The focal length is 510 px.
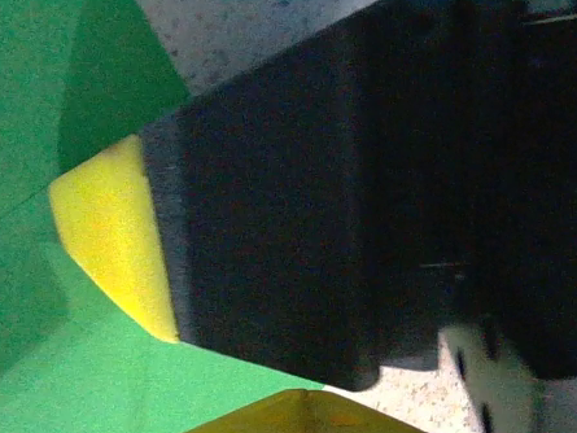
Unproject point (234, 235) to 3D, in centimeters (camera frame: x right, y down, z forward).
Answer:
(-0.8, 0.3, 7.7)

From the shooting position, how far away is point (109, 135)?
4.36 inches

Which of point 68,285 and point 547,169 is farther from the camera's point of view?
point 68,285

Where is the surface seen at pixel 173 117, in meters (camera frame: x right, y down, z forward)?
(-0.016, -0.014, 0.073)

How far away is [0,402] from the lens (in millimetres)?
105

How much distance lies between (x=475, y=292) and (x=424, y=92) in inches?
1.27

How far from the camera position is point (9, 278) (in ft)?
0.34

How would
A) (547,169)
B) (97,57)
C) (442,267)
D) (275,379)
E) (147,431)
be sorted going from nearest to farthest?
(547,169) → (442,267) → (97,57) → (147,431) → (275,379)

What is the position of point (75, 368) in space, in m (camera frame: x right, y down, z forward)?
(-0.048, 0.035, 0.114)

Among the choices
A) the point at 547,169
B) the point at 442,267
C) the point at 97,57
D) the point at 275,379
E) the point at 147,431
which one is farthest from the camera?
the point at 275,379

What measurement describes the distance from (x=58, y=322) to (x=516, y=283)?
0.09m

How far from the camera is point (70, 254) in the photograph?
0.10 metres

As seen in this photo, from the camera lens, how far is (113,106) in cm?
11.0

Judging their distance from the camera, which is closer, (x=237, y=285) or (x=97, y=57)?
(x=237, y=285)

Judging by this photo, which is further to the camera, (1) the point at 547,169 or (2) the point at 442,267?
(2) the point at 442,267

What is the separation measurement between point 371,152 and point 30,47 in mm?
71

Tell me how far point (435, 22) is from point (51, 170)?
79 millimetres

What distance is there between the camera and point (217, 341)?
3.28 inches

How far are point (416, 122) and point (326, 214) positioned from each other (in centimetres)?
1.9

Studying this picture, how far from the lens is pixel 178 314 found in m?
0.08

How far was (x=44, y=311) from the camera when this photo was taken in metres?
0.11

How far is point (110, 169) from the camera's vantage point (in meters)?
0.08
